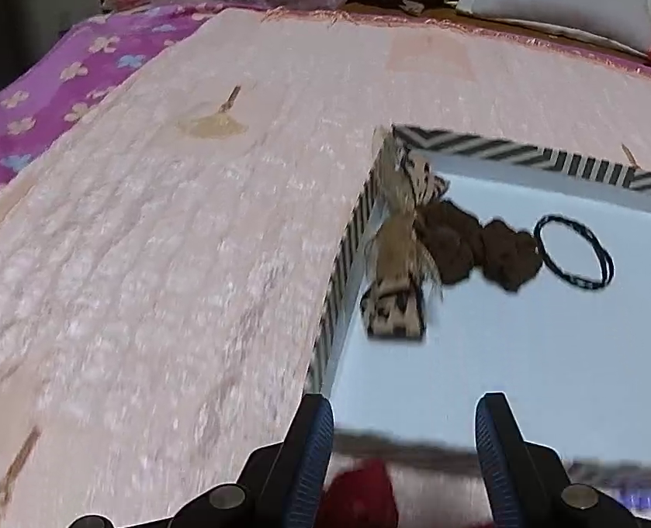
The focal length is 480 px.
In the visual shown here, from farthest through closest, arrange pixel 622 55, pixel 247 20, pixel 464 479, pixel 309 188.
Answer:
1. pixel 622 55
2. pixel 247 20
3. pixel 309 188
4. pixel 464 479

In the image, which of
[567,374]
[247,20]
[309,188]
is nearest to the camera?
[567,374]

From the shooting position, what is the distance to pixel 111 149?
1.297 ft

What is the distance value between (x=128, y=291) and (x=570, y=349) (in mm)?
259

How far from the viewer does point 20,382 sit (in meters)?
0.230

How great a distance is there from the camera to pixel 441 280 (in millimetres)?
260

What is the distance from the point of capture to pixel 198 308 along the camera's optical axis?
26.5 centimetres

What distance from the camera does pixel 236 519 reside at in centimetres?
7.4

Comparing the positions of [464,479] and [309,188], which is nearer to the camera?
[464,479]

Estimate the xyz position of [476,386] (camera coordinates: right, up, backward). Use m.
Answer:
(0.072, -0.060, -0.218)

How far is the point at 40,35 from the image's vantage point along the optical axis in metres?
1.289

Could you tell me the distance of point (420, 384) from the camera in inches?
8.72

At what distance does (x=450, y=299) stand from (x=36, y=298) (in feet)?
0.867

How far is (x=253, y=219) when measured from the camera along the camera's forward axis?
316 millimetres

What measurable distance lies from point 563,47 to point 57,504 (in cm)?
75.5

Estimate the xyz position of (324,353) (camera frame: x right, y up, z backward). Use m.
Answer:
(-0.001, -0.040, -0.210)

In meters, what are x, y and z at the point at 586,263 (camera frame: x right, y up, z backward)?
(0.165, 0.002, -0.271)

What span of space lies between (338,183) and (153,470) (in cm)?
22.6

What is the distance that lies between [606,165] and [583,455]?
0.210m

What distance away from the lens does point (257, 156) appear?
1.219 ft

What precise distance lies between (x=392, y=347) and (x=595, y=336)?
0.116 metres

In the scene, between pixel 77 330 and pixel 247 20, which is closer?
pixel 77 330
